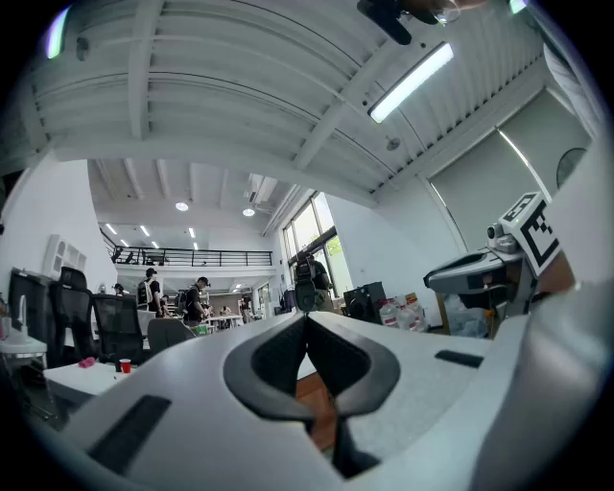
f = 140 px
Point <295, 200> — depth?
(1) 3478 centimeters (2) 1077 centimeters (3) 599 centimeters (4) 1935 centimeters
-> (3)
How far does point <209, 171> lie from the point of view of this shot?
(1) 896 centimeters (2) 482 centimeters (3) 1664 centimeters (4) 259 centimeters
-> (2)
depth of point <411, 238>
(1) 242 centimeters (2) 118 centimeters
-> (1)
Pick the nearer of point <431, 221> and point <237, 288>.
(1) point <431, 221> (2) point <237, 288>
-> (1)
